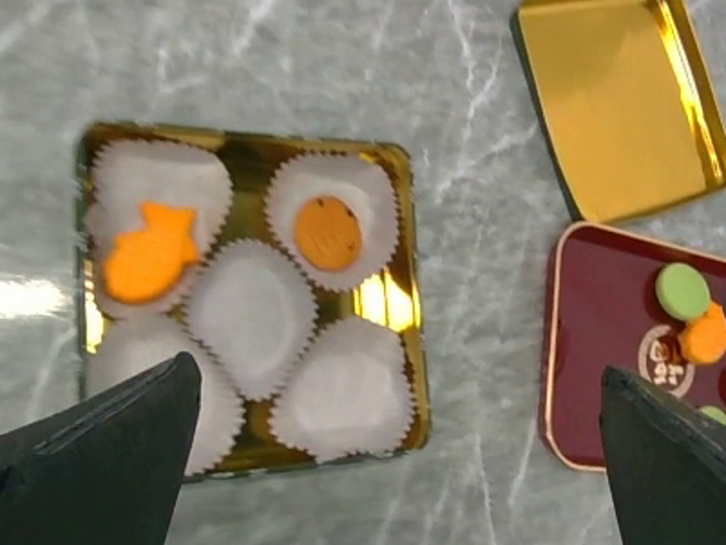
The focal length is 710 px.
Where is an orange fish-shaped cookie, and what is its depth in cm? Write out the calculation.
Position in the image: (147, 261)
Opposite edges: (120, 302), (187, 208)
Size in the image = √((187 − 120)² + (302 − 208)²) = 115 px
Actual size ≈ 6.0 cm
Distance from the camera = focal length × actual size ÷ size in the image = 710 × 6.0 ÷ 115 = 37.0 cm
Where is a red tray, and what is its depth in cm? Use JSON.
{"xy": [605, 321], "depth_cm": 50.7}
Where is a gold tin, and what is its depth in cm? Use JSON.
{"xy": [614, 64], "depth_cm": 54.8}
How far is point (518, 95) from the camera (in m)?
0.503
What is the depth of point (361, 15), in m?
0.455
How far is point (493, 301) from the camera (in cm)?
47.0
